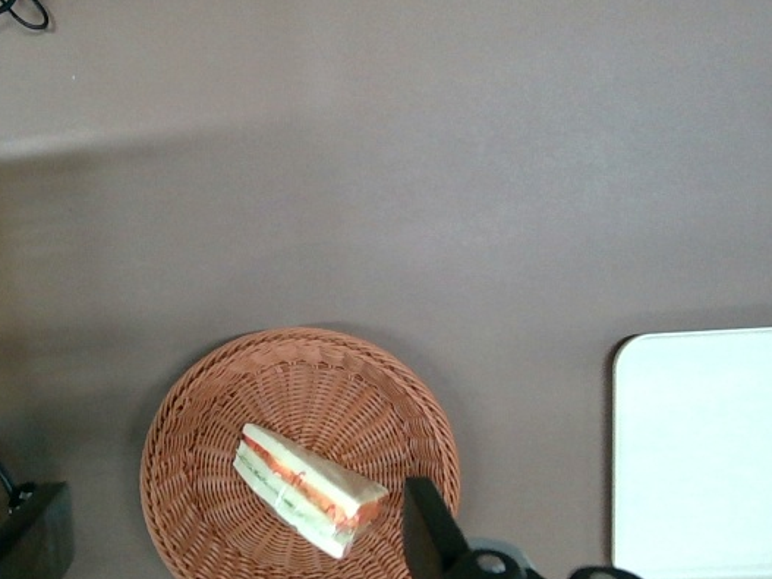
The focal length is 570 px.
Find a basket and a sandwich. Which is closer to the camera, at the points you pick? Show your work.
Basket: pixel (191, 441), depth ≈ 55.3 cm
Sandwich: pixel (309, 488), depth ≈ 46.4 cm
Compare the depths: 46.4 < 55.3
Answer: sandwich
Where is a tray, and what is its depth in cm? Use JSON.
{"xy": [695, 455], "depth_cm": 55.9}
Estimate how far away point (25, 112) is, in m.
0.537
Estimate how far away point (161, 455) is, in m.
0.524
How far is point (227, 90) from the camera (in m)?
0.531
